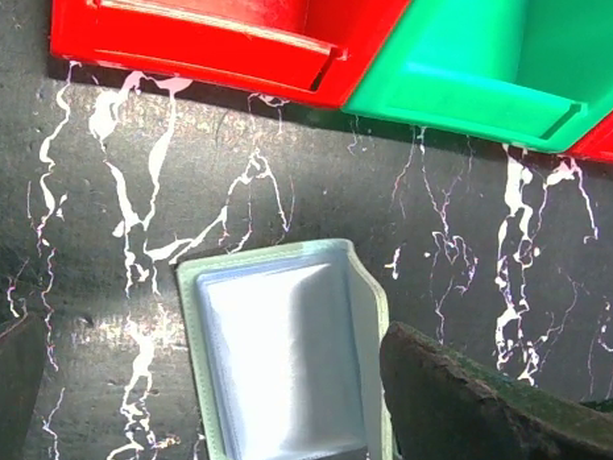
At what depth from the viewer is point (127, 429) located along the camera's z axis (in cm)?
25.0

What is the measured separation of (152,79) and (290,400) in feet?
0.530

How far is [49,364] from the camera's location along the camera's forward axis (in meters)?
0.233

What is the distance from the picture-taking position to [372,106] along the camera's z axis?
0.249 metres

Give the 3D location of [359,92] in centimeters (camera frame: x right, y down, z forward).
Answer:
(2.0, -5.6, 24.2)

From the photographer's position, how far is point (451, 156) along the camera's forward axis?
312mm

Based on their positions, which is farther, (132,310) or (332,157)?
(332,157)

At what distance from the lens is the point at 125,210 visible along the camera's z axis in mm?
243

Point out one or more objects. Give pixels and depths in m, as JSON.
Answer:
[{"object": "card holder", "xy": [281, 361], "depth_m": 0.271}]

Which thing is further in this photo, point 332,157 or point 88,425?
point 332,157

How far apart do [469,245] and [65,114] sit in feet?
0.709

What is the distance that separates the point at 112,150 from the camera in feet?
0.783

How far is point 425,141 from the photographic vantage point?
0.304 meters

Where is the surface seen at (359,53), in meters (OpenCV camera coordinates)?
(0.019, -0.067, 0.225)

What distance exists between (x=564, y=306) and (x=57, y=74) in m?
0.301

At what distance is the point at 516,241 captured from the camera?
1.097ft

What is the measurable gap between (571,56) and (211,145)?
0.176 meters

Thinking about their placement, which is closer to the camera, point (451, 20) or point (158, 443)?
point (158, 443)
